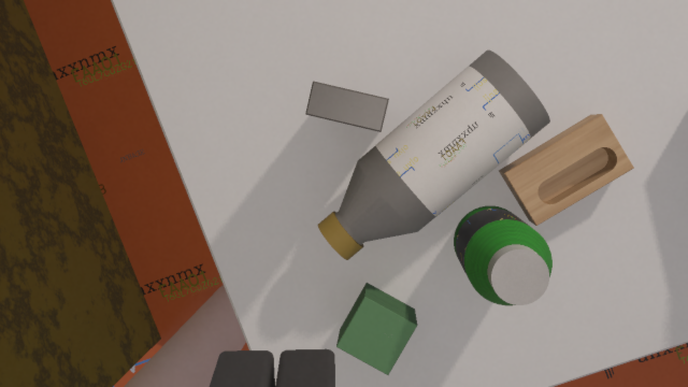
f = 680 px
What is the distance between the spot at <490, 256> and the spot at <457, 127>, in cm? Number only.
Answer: 7.7
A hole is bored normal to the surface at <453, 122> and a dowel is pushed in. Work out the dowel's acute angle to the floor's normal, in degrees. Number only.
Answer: 22
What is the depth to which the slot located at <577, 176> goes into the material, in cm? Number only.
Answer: 1.7
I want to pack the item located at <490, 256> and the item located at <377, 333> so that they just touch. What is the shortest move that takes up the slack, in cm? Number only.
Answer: 4.4
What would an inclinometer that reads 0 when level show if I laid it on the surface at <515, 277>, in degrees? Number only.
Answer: 0
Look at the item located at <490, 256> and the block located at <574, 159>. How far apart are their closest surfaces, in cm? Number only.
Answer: 0.5
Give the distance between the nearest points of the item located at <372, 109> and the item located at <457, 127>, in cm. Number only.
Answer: 0.5
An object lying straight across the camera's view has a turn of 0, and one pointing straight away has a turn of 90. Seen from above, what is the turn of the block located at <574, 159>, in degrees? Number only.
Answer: 32
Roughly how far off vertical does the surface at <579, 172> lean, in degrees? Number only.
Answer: 89
